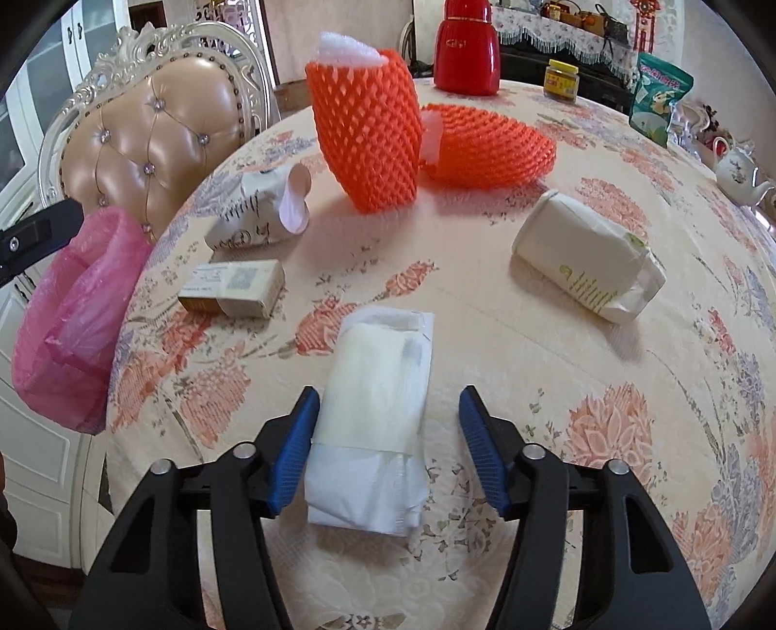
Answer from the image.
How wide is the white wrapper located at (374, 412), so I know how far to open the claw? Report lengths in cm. 3.8 cm
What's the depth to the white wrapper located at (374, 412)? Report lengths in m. 0.103 m
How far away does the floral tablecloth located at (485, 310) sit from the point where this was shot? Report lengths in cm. 15.8 cm
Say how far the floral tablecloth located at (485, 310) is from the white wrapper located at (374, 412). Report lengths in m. 0.088 m
